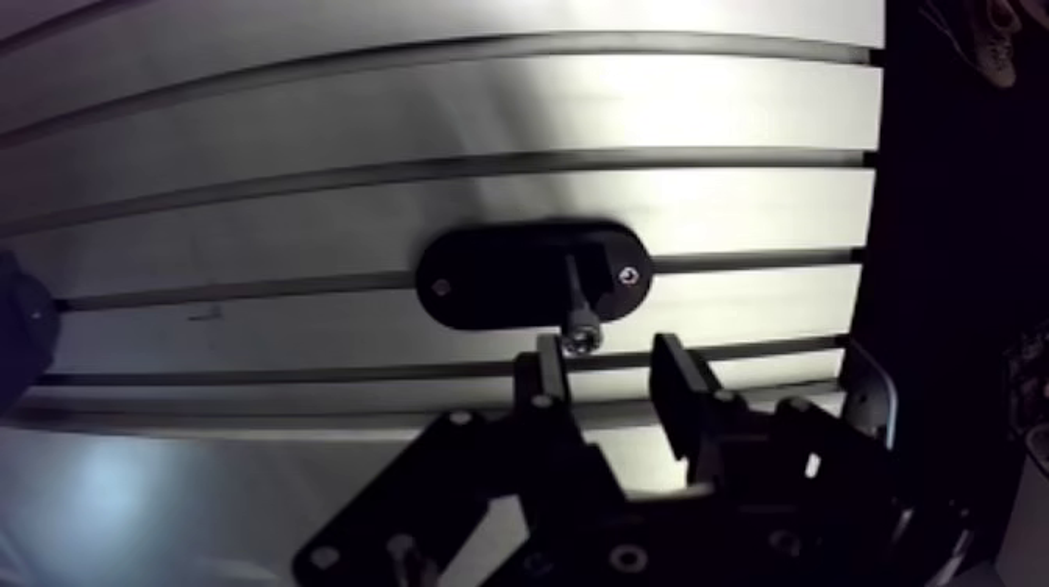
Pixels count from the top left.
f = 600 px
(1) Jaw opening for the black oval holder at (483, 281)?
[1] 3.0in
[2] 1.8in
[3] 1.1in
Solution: 2
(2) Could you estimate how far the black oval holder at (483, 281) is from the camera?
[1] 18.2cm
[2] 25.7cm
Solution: 2
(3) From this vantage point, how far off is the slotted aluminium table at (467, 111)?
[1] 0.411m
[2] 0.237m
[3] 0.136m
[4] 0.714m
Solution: 2
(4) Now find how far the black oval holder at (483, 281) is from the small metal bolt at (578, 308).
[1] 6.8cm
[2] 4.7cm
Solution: 2
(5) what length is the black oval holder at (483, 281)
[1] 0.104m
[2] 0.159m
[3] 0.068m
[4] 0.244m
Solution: 1
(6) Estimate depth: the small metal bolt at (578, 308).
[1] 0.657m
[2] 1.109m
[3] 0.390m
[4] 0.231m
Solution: 4
